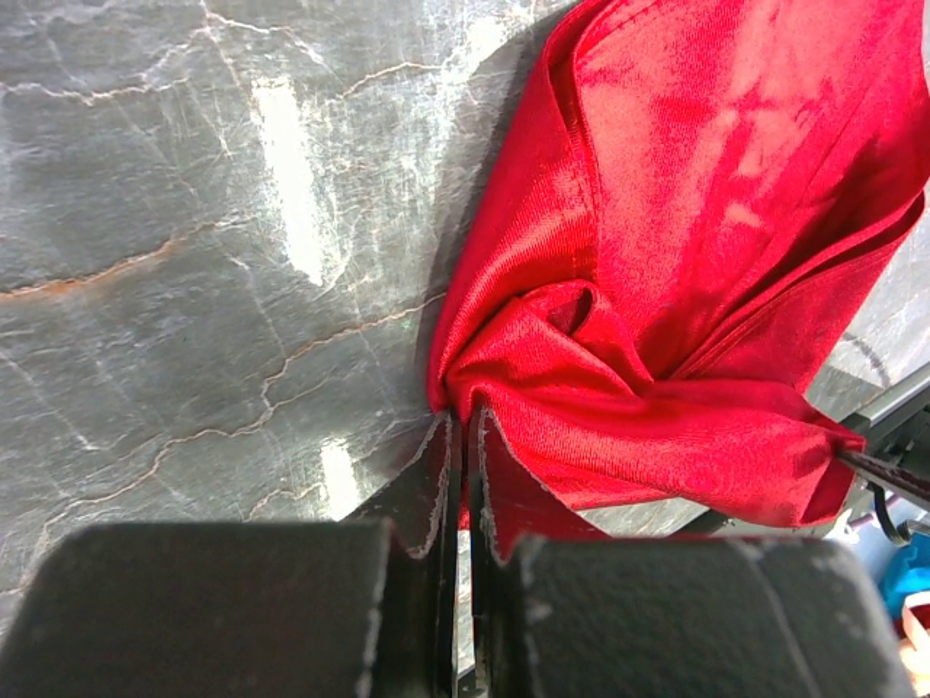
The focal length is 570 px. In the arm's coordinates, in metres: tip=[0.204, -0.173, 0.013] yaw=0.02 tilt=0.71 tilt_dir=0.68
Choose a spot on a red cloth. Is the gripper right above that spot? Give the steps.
Red cloth: pixel (702, 197)
Where the gripper would land: (448, 407)
Error right in the picture ≈ 0.094 m
Error up in the picture ≈ 0.045 m
Picture right, in the arm's axes = (cos(yaw), sin(yaw)) = (cos(0.02), sin(0.02)) = (1.000, 0.020)
Picture up, in the arm's axes = (-sin(yaw), cos(yaw)) = (-0.020, 1.000)
Move = error right × picture right + error up × picture up = 0.094 × (1.000, 0.020) + 0.045 × (-0.020, 1.000) = (0.093, 0.047) m
Goal = tip + move = (0.204, -0.173) + (0.093, 0.047) = (0.297, -0.126) m
Length of the move = √(0.093² + 0.047²) = 0.104 m
Lined up (within 0.02 m)? 0.104 ≥ 0.02, so no
